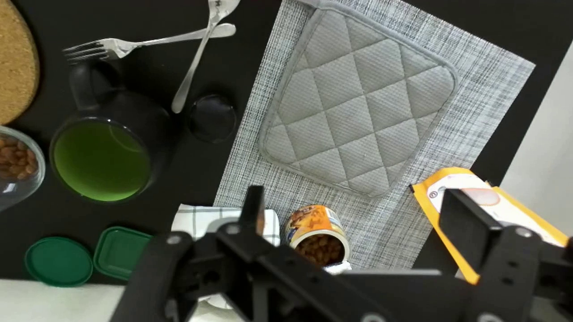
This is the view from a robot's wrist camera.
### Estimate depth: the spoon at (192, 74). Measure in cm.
37.9 centimeters

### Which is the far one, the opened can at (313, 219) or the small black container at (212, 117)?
the opened can

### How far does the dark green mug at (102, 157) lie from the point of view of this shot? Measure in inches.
13.9 inches

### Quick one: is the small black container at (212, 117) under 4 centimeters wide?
nope

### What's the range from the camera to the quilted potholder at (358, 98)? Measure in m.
0.402 meters

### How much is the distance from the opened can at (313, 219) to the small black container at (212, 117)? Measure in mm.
188 millimeters

